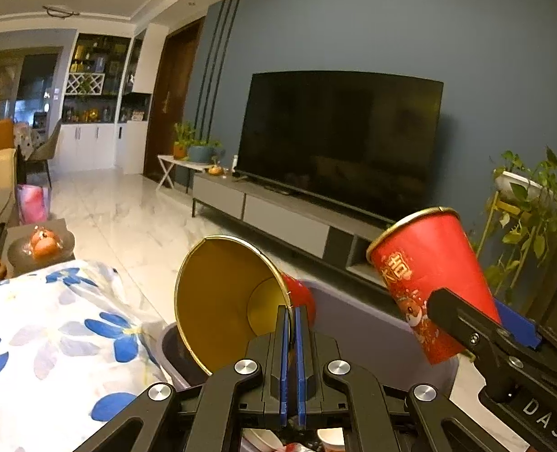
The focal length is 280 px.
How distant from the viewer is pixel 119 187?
287.3 cm

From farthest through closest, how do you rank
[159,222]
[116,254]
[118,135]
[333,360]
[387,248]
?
[118,135], [159,222], [116,254], [387,248], [333,360]

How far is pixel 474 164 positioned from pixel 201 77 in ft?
8.85

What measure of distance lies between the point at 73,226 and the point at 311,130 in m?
1.88

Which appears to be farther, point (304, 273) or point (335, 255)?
point (304, 273)

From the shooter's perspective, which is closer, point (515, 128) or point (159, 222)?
point (515, 128)

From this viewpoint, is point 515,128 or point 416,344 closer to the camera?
point 416,344

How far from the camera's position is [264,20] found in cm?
194.5

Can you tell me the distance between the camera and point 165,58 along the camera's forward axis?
3233 millimetres

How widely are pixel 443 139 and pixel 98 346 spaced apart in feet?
5.17

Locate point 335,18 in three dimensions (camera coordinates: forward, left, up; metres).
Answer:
(1.519, -0.375, 1.481)

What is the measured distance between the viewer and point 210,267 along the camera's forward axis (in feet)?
0.49

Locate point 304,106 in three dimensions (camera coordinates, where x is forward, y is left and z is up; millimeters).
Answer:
(1639, -154, 766)

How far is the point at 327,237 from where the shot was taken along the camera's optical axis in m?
1.38

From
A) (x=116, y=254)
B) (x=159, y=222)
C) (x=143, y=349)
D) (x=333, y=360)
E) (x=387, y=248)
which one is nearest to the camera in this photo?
(x=333, y=360)

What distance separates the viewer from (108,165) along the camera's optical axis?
3.79 metres

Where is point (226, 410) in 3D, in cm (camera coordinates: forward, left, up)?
(5.8, 1.4, -4.6)

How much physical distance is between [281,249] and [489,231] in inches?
50.50

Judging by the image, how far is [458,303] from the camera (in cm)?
10.4

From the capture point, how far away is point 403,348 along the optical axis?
0.26 metres

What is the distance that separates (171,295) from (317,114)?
4.277 ft

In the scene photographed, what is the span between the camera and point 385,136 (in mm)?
1325

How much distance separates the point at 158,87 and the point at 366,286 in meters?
3.81
